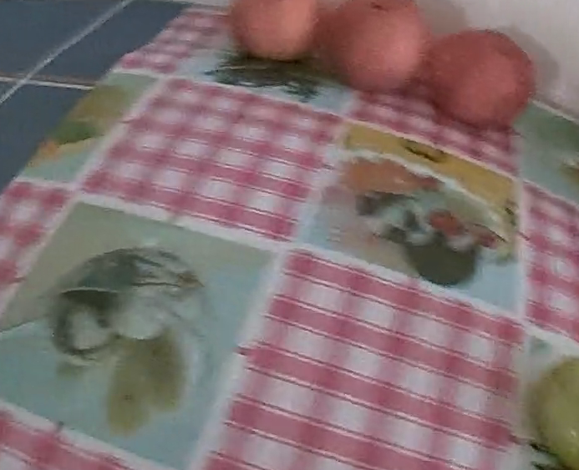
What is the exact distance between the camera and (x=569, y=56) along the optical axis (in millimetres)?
381

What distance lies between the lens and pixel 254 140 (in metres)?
0.309

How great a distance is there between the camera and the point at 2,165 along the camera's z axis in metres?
0.287

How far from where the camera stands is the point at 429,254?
0.862ft

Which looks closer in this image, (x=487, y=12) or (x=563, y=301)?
(x=563, y=301)

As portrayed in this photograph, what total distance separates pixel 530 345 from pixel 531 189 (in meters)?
0.129

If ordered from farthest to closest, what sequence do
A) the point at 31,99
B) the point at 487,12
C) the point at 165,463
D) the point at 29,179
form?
the point at 487,12
the point at 31,99
the point at 29,179
the point at 165,463

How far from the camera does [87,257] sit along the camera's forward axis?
0.796 ft

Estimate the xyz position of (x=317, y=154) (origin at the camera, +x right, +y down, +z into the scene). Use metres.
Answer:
(0.016, -0.048, 0.305)

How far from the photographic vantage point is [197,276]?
240 millimetres

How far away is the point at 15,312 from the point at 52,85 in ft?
0.677

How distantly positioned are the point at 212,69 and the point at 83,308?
8.54 inches

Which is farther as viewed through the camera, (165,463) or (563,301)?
(563,301)

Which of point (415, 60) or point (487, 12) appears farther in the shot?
point (487, 12)

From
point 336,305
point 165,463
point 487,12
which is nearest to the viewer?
point 165,463

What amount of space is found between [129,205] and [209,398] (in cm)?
11.9

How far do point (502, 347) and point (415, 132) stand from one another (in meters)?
0.166

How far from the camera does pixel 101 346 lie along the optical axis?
21.1 cm

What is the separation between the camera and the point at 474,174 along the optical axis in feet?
1.040

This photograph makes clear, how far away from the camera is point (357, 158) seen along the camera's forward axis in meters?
0.307

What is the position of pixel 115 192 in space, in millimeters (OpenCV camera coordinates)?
(-95, -27, 273)

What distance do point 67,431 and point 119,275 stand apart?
8.0cm

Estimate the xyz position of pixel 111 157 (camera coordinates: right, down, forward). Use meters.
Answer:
(-0.104, -0.050, 0.292)
